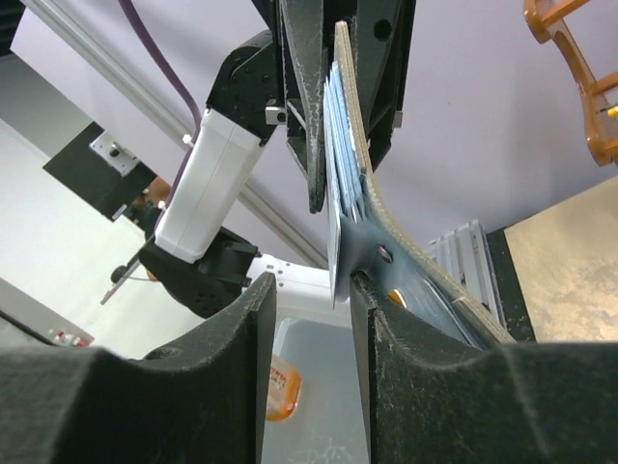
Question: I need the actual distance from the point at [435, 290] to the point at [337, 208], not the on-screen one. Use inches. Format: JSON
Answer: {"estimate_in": 1.4}

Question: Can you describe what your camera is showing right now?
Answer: A white and black robot arm reaches in from the left, its black gripper by thin layered blue and tan material, while two dark fingers show at the bottom edge.

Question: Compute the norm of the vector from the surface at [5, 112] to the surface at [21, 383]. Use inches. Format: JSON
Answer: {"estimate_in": 142.4}

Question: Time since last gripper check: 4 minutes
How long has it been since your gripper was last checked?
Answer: 4 minutes

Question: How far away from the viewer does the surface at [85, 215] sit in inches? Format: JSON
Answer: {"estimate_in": 105.7}

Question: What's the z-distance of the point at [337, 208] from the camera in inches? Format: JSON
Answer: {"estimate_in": 4.4}

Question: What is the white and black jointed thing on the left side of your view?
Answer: It is a robot arm.

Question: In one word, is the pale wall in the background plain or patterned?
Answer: Plain

